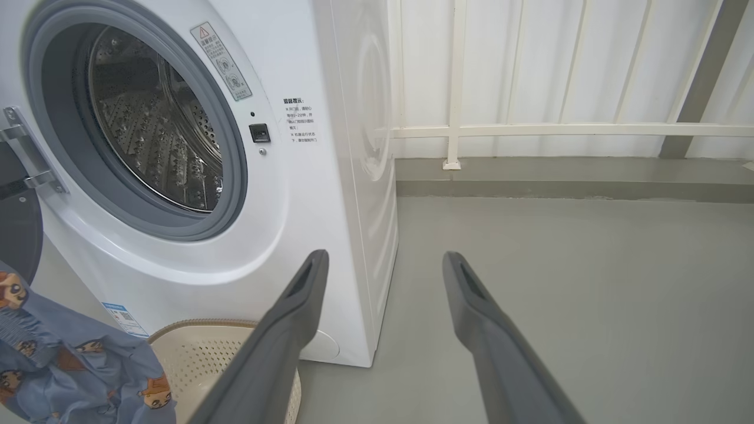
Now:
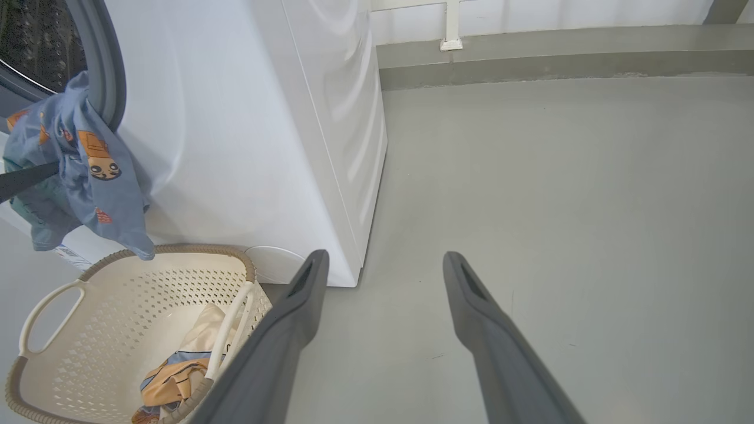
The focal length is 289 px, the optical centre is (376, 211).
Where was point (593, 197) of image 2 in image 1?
[567, 302]
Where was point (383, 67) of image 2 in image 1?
[398, 179]
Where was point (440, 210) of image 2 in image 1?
[442, 304]
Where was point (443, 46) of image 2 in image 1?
[445, 166]
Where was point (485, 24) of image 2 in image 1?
[480, 150]
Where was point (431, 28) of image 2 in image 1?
[435, 148]
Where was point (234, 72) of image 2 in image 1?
[321, 216]
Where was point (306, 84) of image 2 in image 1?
[357, 218]
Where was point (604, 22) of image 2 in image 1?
[575, 153]
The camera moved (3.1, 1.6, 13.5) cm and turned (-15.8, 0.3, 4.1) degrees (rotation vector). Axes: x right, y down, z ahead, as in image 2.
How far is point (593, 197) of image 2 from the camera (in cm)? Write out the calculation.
Match in image 1: (567, 302)
Lens distortion: small
Corrected for the turn = (567, 302) rotated by (15.8, -0.3, -4.1) degrees = (560, 206)
Disparity in x = 560 - 593 = -33 px
Pixels from centre = 560 - 376 = 184 px
Depth = (focal length * move right - pixels from centre * move ahead) / disparity = (289 * 3.1 - 184 * 13.5) / (-33) = (895.9 - 2484) / (-33) = -1588.1 / (-33) = 48.1 cm
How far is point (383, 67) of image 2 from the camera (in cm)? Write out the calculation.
Match in image 1: (398, 179)
Lens distortion: small
Corrected for the turn = (398, 179) rotated by (15.8, -0.3, -4.1) degrees = (393, 92)
Disparity in y = 92 - 67 = 25 px
Pixels from centre = 92 - 211 = -119 px
Depth = (focal length * move down - pixels from centre * move ahead) / disparity = (289 * 1.6 - (-119) * 13.5) / 25 = (462.4 - (-1606.5)) / 25 = 2068.9 / 25 = 82.8 cm
